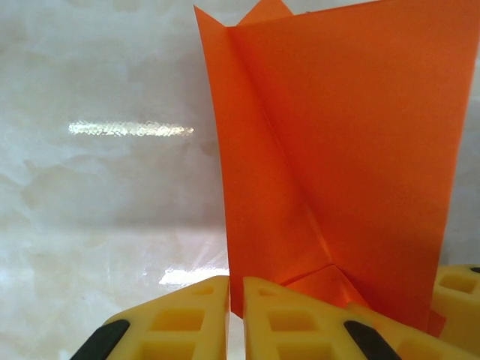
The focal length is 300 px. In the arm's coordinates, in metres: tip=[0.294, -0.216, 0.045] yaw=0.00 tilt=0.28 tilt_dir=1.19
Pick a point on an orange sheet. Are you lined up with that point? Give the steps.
Orange sheet: at (295, 120)
Spot straight below the gripper: (235, 278)
Offset right in the image ≈ 0.020 m
Offset up in the image ≈ 0.053 m
Image right, in the arm's axes = (cos(yaw), sin(yaw)) = (cos(0.00), sin(0.00)) = (1.000, 0.000)
Image up, in the arm's axes = (-sin(yaw), cos(yaw)) = (0.000, 1.000)
Move = offset right × image right + offset up × image up = 0.020 × (1.000, 0.000) + 0.053 × (0.000, 1.000) = (0.020, 0.053) m
New position = tip + move = (0.294, -0.216) + (0.020, 0.053) = (0.314, -0.163) m
Distance to move = √(0.020² + 0.053²) = 0.057 m
Lined up (within 0.02 m)? 0.057 ≥ 0.02, so no
